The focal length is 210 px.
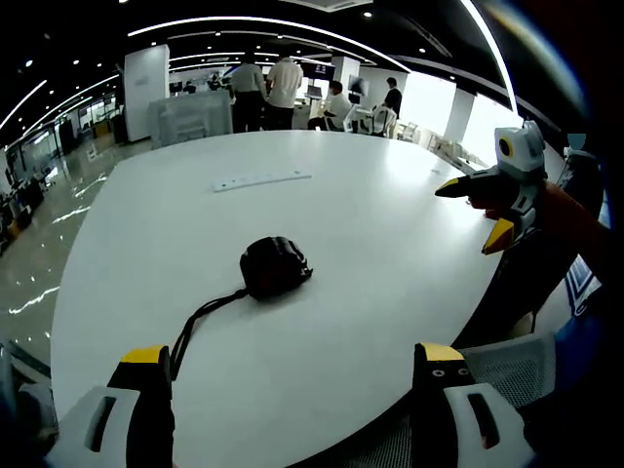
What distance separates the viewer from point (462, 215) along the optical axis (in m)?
0.601

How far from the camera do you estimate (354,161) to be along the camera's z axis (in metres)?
0.763

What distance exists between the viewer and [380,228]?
1.491ft

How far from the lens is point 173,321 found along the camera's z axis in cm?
24.6

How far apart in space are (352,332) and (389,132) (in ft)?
12.717

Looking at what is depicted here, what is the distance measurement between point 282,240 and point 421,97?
5466mm

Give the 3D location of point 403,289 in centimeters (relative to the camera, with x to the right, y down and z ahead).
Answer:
(18.7, 7.6, 33.6)

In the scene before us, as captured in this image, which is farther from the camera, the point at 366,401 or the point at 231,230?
the point at 231,230

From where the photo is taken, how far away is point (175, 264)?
0.316m

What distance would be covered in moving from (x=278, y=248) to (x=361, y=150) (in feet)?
2.814

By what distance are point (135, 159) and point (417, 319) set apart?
115.4 cm

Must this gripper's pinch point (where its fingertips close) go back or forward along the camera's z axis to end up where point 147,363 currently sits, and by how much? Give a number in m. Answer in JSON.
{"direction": "back", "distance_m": 0.054}

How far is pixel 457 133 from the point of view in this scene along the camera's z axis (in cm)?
297.0

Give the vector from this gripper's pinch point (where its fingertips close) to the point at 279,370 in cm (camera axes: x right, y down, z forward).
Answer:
(-2.9, 9.5, 11.0)

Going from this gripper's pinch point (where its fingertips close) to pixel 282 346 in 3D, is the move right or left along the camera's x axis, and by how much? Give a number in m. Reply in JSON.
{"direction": "left", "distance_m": 0.026}

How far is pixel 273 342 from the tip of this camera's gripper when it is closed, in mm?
156

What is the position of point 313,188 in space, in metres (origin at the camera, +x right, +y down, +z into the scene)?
(0.037, -0.159, 0.547)

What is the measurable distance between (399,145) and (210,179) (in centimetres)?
127.4

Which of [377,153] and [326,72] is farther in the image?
[326,72]

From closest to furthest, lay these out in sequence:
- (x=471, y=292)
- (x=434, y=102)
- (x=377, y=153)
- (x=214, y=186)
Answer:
1. (x=471, y=292)
2. (x=214, y=186)
3. (x=377, y=153)
4. (x=434, y=102)

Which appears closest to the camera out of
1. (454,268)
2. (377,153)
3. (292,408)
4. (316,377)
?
(292,408)

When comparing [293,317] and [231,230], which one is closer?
[293,317]

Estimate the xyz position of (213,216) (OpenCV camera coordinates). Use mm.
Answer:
(-186, -65, 415)

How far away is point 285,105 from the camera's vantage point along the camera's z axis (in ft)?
7.456

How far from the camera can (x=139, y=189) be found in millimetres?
477

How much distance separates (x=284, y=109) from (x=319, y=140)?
1.942 meters

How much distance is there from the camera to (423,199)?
2.034 feet
